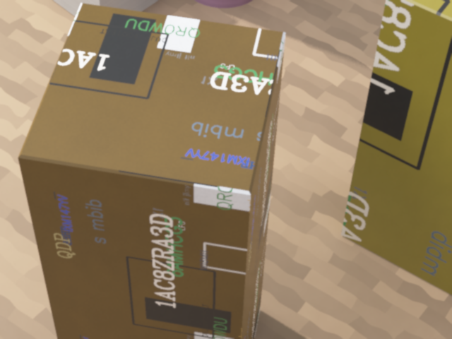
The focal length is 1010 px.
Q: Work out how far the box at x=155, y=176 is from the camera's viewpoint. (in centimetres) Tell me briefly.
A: Looks like 31.4 cm.
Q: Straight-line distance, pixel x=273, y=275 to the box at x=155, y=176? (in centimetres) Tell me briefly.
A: It comes to 21.4 cm.
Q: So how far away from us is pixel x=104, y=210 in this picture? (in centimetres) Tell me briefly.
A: 33.2 cm from the camera.
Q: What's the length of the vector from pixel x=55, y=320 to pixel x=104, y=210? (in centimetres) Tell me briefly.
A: Around 8.4 cm, point to point.
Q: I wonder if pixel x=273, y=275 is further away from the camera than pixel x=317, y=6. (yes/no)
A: No.
